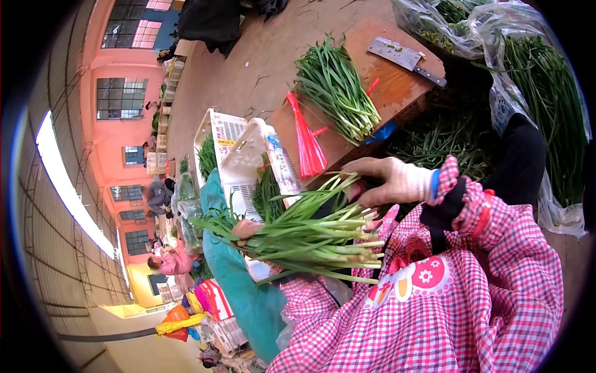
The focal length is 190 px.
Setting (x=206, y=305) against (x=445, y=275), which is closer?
(x=445, y=275)

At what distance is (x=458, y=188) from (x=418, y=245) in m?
0.150

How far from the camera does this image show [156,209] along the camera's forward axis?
7.504 ft

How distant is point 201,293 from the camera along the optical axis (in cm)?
167.1

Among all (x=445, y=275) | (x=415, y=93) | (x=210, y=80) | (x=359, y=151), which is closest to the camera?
(x=445, y=275)

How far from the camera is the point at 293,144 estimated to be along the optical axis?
0.684m

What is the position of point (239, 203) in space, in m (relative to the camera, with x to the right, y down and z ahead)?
(-0.366, 0.082, 0.987)

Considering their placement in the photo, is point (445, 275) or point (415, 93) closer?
point (445, 275)

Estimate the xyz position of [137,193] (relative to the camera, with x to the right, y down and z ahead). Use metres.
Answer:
(-5.682, 0.180, 4.506)

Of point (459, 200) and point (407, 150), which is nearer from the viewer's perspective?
point (459, 200)

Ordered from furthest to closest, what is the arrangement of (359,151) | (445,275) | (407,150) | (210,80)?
(210,80) > (359,151) > (407,150) > (445,275)

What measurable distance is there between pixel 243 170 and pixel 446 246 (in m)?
1.018

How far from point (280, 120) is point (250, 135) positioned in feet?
0.597

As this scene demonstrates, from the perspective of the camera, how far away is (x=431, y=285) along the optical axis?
215mm

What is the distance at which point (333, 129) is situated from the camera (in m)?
0.553

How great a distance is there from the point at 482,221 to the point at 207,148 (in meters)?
1.357

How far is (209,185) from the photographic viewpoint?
3.427ft

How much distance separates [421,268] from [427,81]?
17.76 inches

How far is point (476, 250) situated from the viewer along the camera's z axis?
9.10 inches

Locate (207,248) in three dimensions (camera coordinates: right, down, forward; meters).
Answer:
(-0.574, 0.349, 0.960)

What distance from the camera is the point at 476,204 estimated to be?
18.6 centimetres

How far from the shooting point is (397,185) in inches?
10.07

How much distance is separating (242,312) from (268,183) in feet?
2.398
